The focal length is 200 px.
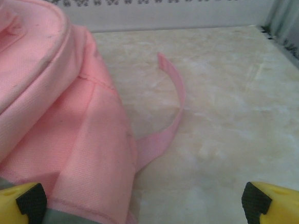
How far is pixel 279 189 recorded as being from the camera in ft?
0.265

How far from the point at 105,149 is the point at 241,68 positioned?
0.860ft

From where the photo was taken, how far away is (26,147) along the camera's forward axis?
102 millimetres

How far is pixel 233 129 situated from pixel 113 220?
170mm

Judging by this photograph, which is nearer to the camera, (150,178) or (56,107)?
(56,107)

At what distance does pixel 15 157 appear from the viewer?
0.097 metres

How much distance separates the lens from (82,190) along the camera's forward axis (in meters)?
0.095

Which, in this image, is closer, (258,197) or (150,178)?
(258,197)

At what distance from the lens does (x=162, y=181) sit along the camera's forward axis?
0.181 meters

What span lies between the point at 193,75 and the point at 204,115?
7.9cm

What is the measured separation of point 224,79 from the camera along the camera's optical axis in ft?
0.939

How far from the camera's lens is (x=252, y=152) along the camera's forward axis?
202 mm

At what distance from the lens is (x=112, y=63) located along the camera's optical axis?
0.315 metres

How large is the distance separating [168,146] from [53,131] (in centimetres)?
12.3

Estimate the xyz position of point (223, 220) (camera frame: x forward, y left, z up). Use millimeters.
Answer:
(158, -58, -86)

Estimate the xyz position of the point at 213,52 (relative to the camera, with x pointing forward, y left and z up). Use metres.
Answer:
(0.338, -0.105, 0.099)

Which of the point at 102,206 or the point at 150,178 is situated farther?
the point at 150,178
